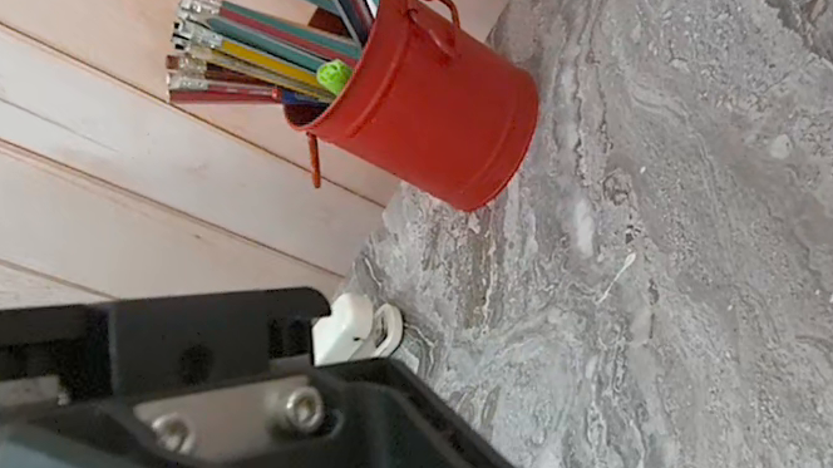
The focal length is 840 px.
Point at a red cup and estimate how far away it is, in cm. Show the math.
Pixel: (433, 111)
Endpoints: (362, 55), (517, 167)
Span in the image = √((517 − 362)² + (167 − 55)²) = 191 px
Real span ≈ 10.9 cm
Distance from the camera = focal length × real span / span in the image = 840 × 10.9 / 191 = 47.9 cm
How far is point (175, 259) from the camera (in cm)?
62.8
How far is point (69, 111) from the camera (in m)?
0.55
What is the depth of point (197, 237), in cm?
62.8
